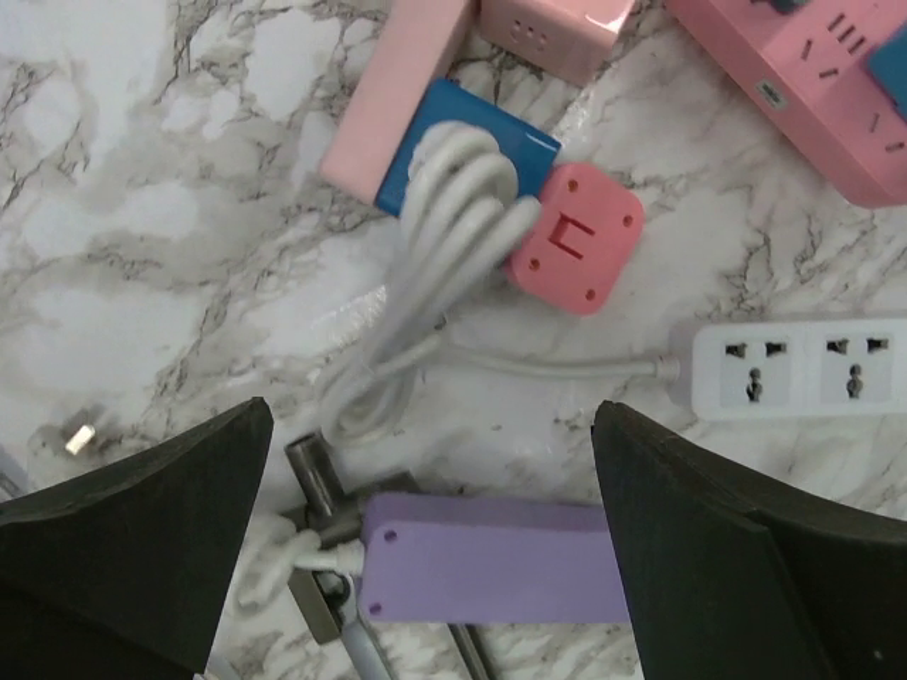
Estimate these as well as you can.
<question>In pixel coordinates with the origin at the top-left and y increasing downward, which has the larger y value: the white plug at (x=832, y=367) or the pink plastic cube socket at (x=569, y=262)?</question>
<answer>the white plug</answer>
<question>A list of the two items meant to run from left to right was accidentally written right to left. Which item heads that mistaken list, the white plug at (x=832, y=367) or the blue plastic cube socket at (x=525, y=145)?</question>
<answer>the white plug</answer>
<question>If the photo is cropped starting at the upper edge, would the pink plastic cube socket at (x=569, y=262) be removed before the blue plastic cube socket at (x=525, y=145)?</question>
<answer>no</answer>
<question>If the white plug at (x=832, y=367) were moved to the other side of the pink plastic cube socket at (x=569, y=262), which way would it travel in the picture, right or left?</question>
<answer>left</answer>
